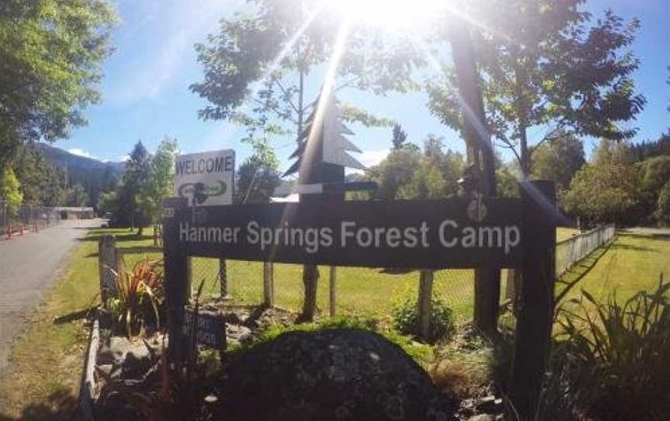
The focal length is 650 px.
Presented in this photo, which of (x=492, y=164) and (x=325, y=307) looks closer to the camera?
(x=492, y=164)

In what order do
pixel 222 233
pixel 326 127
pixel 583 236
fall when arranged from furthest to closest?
pixel 583 236
pixel 326 127
pixel 222 233

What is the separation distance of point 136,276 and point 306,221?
5.71m

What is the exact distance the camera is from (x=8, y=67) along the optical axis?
16.6 meters

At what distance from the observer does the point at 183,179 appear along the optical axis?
324 inches

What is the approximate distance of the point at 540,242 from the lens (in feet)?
12.0

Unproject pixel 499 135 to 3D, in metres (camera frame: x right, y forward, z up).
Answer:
(3.77, 14.87, 1.72)

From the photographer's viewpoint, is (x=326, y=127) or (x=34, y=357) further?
(x=326, y=127)

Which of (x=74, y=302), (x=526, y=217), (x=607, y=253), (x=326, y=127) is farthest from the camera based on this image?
(x=607, y=253)

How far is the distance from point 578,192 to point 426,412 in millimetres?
44537

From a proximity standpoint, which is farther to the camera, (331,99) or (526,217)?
(331,99)

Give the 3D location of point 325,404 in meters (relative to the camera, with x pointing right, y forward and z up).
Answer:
(-0.06, 3.79, -1.13)

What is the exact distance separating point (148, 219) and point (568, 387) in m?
46.5

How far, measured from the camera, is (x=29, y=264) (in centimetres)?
1939

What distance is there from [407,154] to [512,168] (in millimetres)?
11073

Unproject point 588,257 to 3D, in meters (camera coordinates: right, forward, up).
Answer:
(9.28, 23.62, -1.71)

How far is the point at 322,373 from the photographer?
12.9ft

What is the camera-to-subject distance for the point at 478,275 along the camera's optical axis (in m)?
7.39

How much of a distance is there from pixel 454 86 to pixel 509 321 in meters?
5.78

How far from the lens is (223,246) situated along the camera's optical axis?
16.5 ft

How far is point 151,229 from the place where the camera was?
66.9 metres

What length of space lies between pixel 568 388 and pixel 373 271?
1558 centimetres

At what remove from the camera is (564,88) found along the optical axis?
12.4 metres
